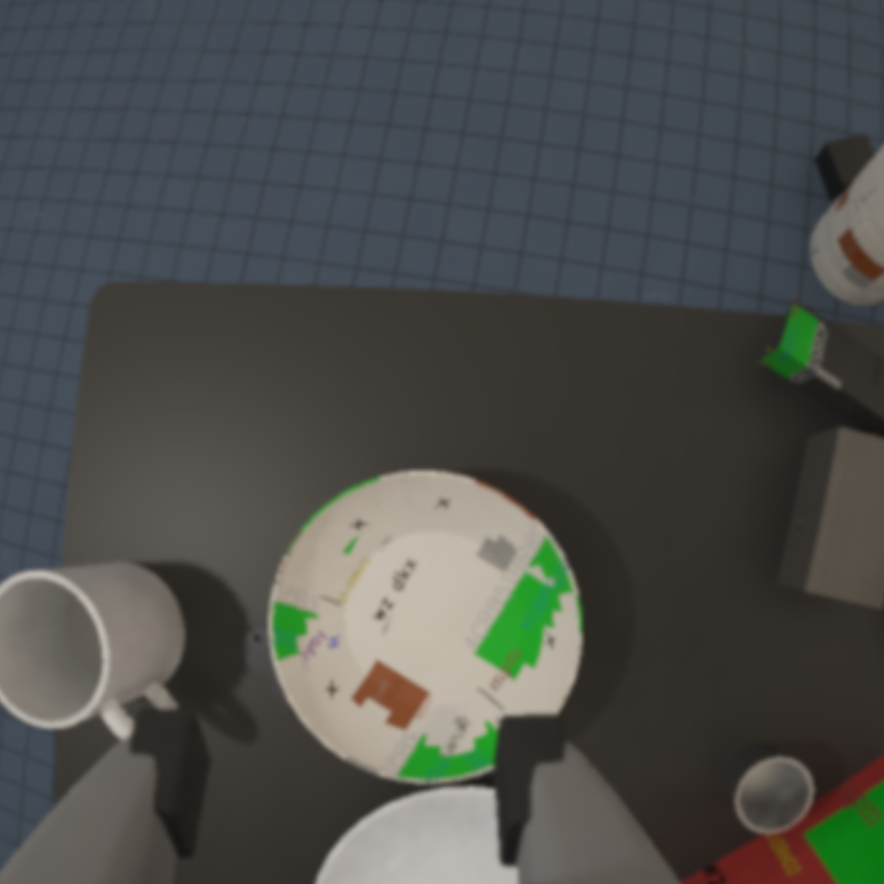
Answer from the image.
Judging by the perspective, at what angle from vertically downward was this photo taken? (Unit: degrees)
9°
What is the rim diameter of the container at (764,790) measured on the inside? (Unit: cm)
3 cm
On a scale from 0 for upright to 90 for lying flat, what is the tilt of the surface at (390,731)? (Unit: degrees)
42°
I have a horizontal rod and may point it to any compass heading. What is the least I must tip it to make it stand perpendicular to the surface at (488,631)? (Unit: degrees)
90°
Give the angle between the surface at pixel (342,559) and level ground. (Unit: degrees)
46°
